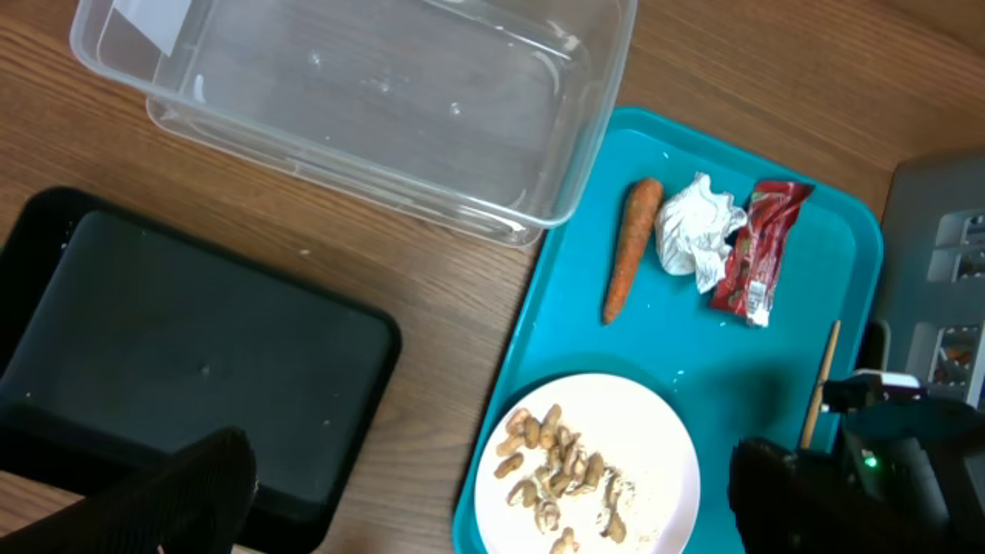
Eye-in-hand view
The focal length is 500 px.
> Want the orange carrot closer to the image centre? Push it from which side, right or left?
Right
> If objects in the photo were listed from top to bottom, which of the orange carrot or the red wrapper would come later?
The red wrapper
